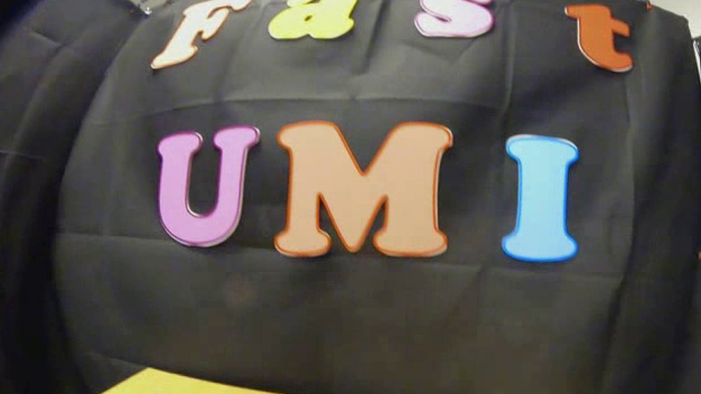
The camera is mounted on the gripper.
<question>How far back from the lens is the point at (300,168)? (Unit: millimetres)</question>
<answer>About 778 millimetres.</answer>
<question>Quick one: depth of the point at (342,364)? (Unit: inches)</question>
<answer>Around 28.0 inches.</answer>
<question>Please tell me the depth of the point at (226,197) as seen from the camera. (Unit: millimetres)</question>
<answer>Looks like 805 millimetres.</answer>
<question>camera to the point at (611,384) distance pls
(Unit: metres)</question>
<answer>Estimated at 0.582 metres.</answer>
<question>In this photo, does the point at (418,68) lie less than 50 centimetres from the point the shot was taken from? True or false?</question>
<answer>False.</answer>
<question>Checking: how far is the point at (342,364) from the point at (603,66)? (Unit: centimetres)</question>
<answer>They're about 102.7 centimetres apart.</answer>
